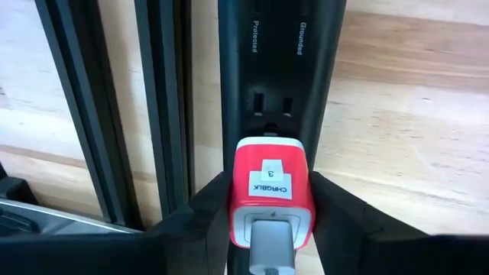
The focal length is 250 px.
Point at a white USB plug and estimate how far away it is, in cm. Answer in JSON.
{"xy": [269, 244], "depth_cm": 7.9}
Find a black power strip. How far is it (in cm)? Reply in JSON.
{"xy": [275, 69], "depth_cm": 9.3}
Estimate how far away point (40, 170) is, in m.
0.223
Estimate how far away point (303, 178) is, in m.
0.088
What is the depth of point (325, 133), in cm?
14.7
